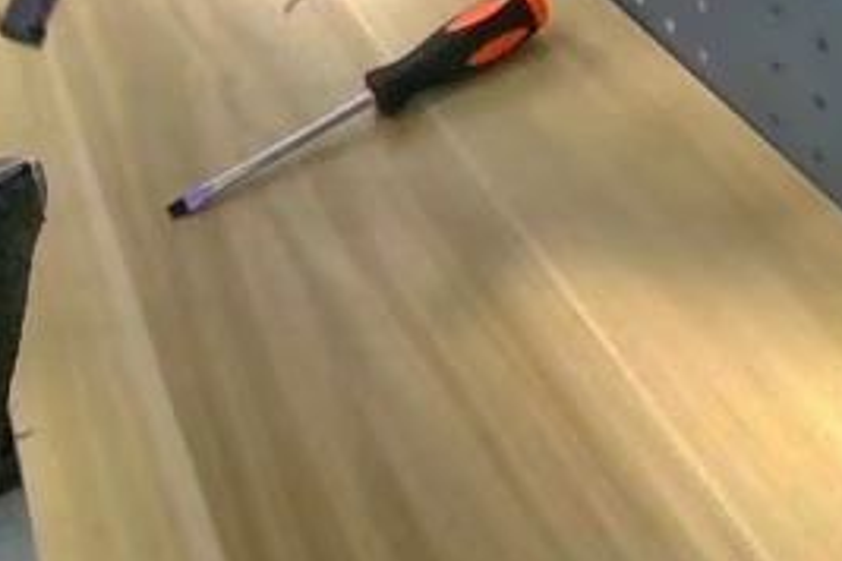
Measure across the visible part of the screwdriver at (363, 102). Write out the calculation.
Physical size: about 17.9 cm
Endpoints: (168, 211), (543, 3)
Size in the image = sqrt((543 - 168)^2 + (211 - 3)^2) = 429 px
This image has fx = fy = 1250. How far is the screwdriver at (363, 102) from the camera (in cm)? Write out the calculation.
Depth = focal length * physical size / size in the image = 1250 * 17.9 / 429 = 52.2 cm
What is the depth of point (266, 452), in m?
0.41
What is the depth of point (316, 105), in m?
0.54
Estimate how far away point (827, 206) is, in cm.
43.3
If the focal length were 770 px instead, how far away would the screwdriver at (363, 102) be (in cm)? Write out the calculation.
Depth = focal length * physical size / size in the image = 770 * 17.9 / 429 = 32.1 cm
